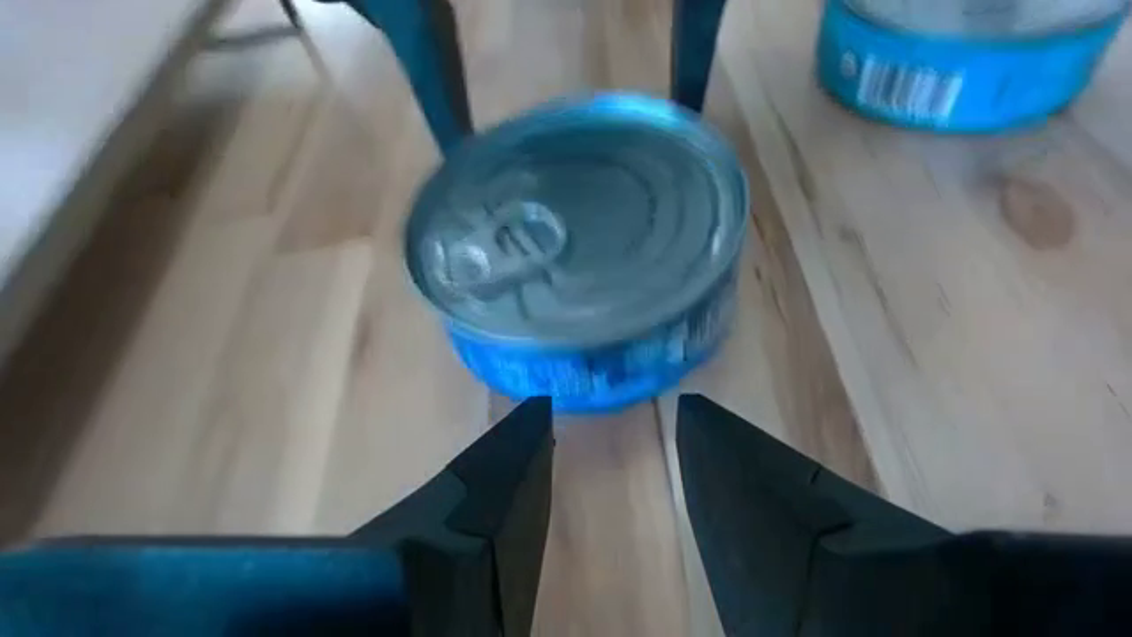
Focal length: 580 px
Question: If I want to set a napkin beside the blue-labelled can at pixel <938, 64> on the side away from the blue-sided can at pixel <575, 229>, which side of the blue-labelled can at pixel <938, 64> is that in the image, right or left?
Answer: right

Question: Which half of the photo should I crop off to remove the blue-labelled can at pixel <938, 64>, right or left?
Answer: right

